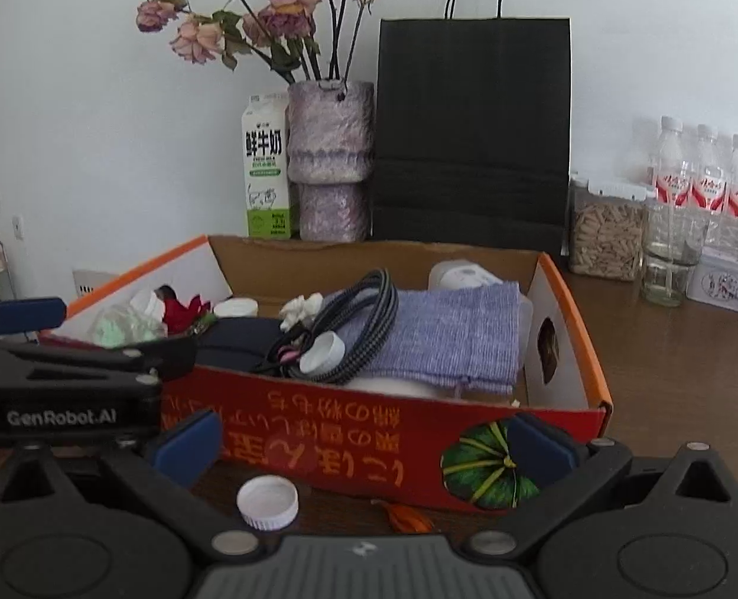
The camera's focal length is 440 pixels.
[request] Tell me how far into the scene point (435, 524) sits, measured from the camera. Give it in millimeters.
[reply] 188mm
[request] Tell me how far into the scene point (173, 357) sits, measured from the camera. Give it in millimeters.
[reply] 171mm
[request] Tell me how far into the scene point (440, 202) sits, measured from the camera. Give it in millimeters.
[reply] 555mm
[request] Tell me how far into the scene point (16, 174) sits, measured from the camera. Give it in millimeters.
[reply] 1092mm
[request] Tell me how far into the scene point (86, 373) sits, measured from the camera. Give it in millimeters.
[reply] 113mm
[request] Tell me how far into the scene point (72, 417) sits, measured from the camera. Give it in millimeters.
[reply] 99mm
